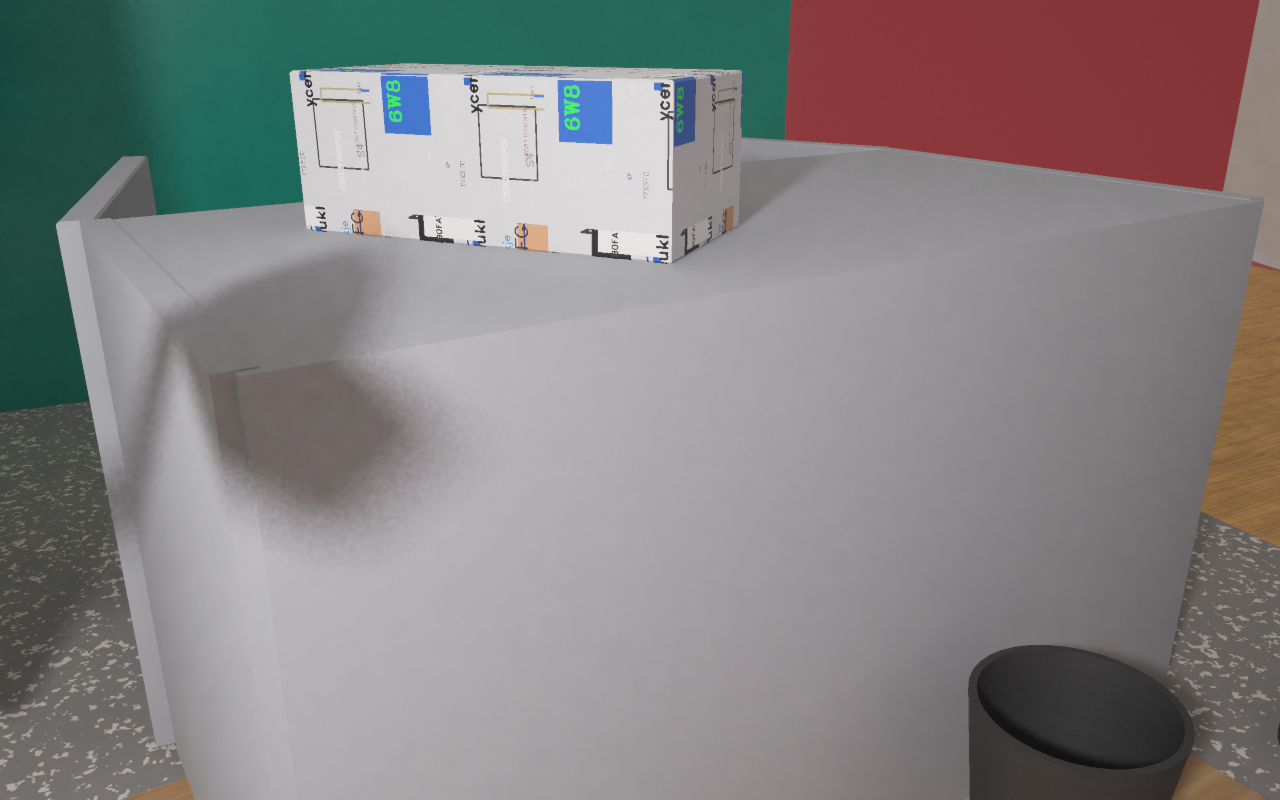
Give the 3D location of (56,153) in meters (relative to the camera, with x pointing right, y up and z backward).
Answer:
(-0.489, 0.207, -0.873)

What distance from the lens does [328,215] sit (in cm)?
38.2

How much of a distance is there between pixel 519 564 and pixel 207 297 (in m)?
0.117

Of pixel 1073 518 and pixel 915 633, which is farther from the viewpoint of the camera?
pixel 1073 518

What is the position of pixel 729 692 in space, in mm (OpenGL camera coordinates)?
(30, -99, -353)

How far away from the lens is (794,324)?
320 millimetres

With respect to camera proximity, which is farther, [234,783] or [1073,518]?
[1073,518]

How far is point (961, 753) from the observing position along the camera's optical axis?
0.448m

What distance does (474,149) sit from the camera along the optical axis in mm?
350

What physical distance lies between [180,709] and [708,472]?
0.266 meters

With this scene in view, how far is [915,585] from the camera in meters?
0.394

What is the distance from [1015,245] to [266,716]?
0.932 ft

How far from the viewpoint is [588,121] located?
330 mm

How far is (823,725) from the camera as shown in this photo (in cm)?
38.8

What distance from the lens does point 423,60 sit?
0.975 meters

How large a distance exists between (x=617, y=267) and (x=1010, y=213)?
0.186m

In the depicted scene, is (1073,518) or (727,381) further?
(1073,518)

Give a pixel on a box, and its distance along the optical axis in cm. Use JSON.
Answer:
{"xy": [523, 156], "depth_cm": 34.3}
